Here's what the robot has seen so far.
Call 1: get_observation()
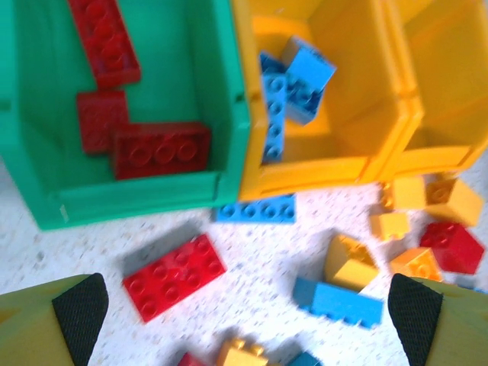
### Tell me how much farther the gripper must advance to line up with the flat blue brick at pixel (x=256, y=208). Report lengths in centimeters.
12.1 cm.

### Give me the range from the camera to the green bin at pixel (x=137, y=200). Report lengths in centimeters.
18.0 cm.

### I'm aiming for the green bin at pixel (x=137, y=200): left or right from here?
Left.

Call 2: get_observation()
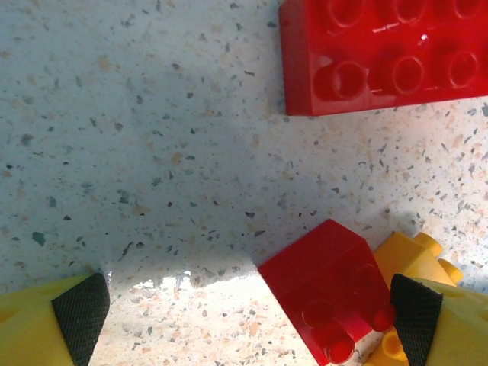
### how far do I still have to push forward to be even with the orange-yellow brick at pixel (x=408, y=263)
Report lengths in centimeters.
0.9 cm.

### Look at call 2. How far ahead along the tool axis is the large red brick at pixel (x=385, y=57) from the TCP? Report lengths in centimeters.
1.4 cm.

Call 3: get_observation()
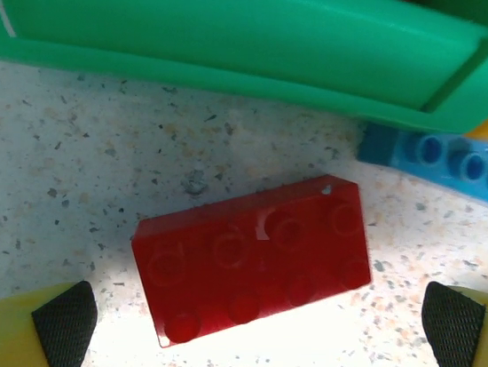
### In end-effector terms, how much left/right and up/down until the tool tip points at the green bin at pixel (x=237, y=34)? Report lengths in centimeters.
Left 0.5 cm, then up 6.7 cm.

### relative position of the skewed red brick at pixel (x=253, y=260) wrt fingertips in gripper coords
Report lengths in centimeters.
Left 0.2 cm, then up 1.0 cm, then forward 0.5 cm.

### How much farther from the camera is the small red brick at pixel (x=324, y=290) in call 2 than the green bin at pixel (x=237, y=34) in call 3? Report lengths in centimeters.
2.2 cm.

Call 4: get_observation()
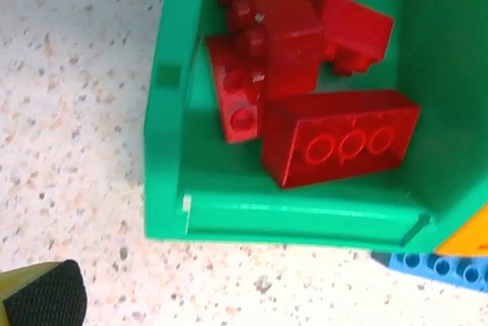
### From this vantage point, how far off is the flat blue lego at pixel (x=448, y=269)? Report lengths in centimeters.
20.3 cm.

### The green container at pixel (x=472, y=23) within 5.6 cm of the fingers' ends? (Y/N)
N.

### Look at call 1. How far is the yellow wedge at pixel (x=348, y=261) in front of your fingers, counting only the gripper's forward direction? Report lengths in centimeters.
11.1 cm.

